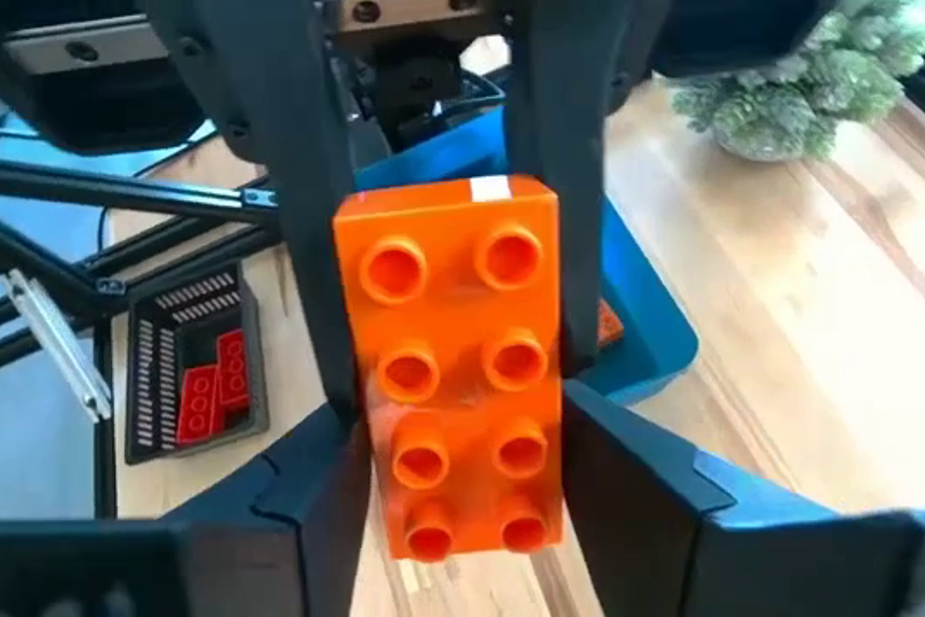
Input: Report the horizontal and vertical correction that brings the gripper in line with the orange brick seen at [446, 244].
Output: Shift it 0.6 centimeters to the left and 3.6 centimeters up.
